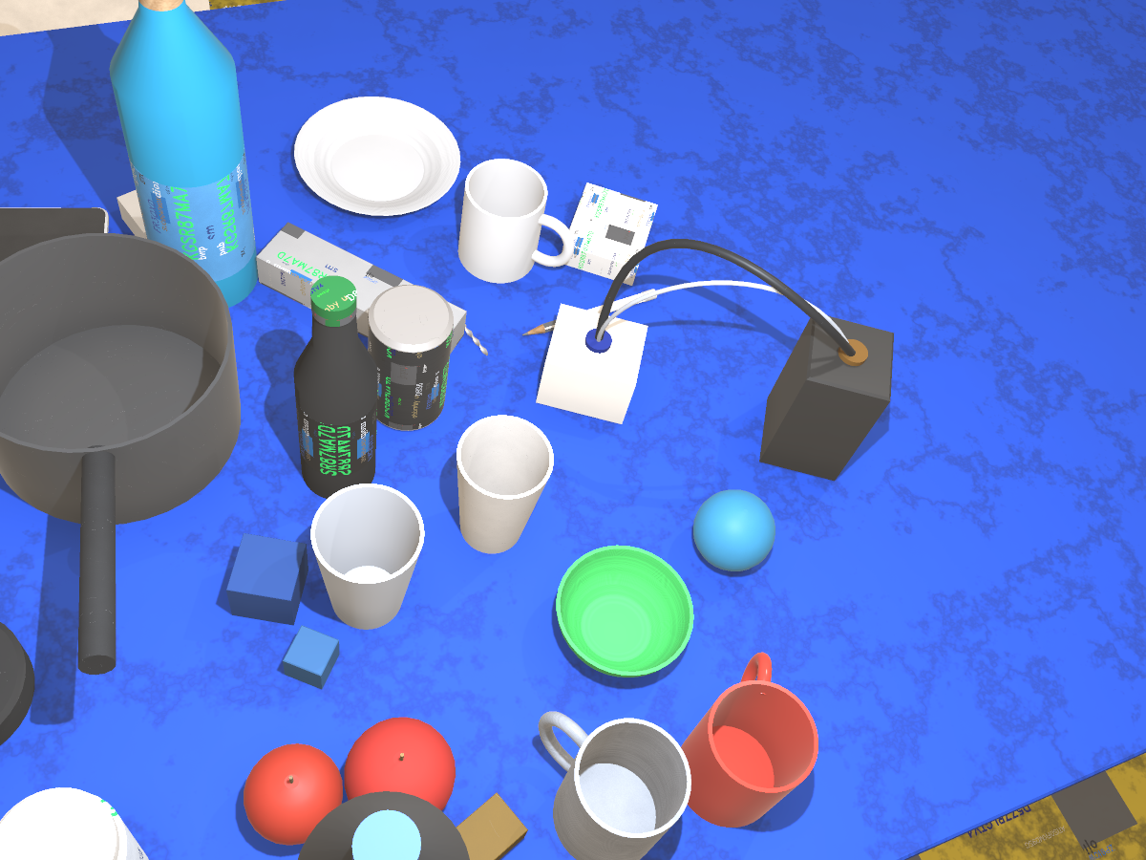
(1) farther from camera: the plate at <377, 156> or the mug at <751, 748>? Tell me briefly.
Solution: My answer is the plate.
(2) Guess how far the cup at <500, 470> is from the lens. Tell me briefly.
Solution: It's 36.4 in away.
(3) Depth check: which is nearer the camera, the point at <210, 398> or the point at <193, 371>? Tell me briefly.
Solution: It looks like the point at <210, 398> is nearer.
(4) Where along the depth axis is the point at <242, 39>, counting from the camera? Tell me briefly.
Solution: 47.4 in, roughly.
